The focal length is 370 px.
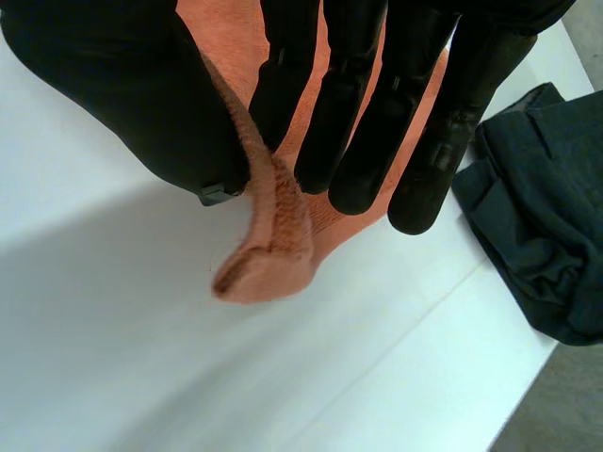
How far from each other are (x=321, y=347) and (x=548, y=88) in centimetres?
39.3

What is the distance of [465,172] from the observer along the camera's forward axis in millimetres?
339

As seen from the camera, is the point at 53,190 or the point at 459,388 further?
the point at 459,388

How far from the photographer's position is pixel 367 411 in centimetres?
25.6

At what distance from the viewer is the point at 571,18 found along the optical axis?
0.580 m

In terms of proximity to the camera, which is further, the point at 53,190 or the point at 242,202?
the point at 242,202

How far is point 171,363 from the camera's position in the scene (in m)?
0.203

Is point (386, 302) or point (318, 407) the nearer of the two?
point (318, 407)

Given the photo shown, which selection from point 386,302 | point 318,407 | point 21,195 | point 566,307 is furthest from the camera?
point 566,307

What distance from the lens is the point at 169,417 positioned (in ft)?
0.646

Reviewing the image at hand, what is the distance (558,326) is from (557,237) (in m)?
0.089

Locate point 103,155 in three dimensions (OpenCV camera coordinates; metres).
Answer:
(-0.111, -0.038, 0.209)

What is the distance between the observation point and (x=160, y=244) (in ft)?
0.702

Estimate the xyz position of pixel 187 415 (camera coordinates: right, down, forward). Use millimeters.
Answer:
(-61, 105, 201)

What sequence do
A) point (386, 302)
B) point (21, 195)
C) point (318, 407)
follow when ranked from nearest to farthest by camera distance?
1. point (21, 195)
2. point (318, 407)
3. point (386, 302)

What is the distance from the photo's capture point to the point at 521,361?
1.142 ft

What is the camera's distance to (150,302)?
0.204 meters

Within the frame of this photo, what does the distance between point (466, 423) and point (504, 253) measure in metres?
0.145

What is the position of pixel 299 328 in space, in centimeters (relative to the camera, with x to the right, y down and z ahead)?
(0.1, 6.9, 24.4)

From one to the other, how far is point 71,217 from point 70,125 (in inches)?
2.08

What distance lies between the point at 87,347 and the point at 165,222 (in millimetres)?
76

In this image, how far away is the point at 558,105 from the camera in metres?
0.374

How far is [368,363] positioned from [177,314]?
0.139 meters
